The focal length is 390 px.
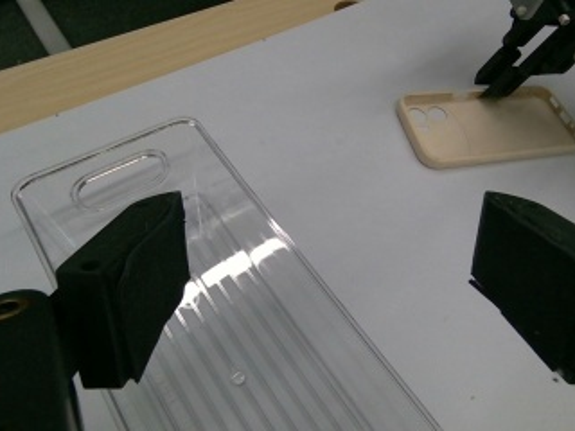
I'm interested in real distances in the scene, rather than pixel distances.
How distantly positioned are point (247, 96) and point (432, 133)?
0.548 feet

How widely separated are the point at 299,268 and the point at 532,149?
24.4 cm

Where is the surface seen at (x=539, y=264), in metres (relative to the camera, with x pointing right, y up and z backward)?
(0.055, -0.011, -0.081)

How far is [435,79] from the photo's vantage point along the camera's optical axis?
38.0 centimetres

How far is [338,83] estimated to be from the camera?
0.363 meters

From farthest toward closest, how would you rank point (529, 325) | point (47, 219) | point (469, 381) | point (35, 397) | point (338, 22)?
point (338, 22), point (47, 219), point (469, 381), point (529, 325), point (35, 397)

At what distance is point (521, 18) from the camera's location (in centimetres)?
31.7

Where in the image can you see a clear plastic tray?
[286, 297]

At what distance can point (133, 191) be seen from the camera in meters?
0.283

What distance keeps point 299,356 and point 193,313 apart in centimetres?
6.9

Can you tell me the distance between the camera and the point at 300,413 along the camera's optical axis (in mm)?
217

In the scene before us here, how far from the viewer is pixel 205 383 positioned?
0.725ft

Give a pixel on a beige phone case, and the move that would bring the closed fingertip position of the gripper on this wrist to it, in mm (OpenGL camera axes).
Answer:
(493, 126), offset (177, 85, -243)

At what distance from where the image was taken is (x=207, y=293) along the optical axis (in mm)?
249

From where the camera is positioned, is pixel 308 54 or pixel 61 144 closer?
pixel 61 144

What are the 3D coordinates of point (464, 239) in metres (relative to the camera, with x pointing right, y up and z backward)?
(0.134, -0.018, -0.288)

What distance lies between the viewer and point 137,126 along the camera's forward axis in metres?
0.314

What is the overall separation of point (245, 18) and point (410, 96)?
0.686ft

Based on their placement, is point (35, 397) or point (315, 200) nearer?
point (35, 397)
